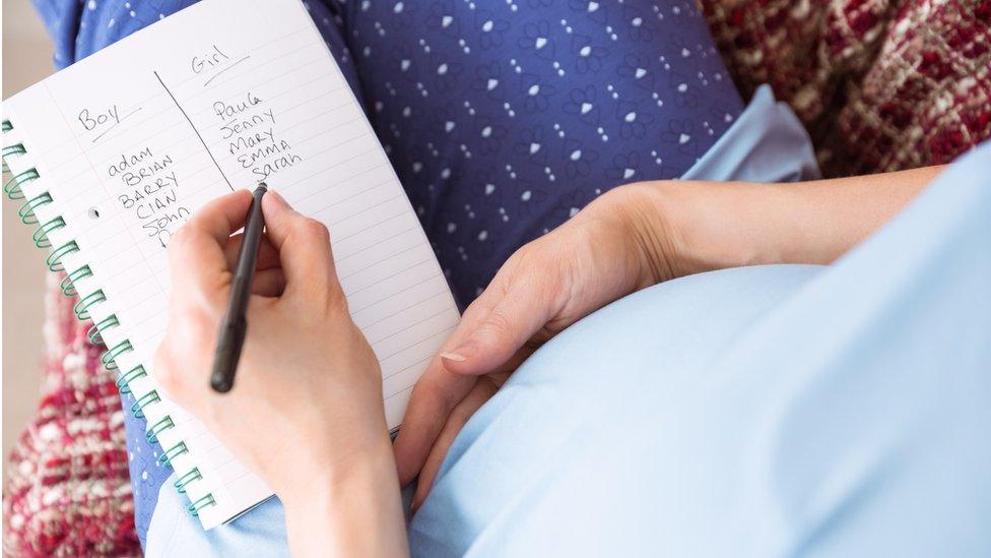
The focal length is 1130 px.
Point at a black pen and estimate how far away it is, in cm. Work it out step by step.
Pixel: (239, 298)
Edge pixels: (220, 391), (263, 182)
Size in pixels = √((263 − 220)² + (391 − 182)²) = 213 px
True size ≈ 8.8 cm
Distance = focal length × true size ÷ size in pixels = 1130 × 8.8 ÷ 213 = 46.7 cm
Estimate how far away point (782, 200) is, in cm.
65.1
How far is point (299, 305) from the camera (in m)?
0.530
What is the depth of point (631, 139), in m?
0.715
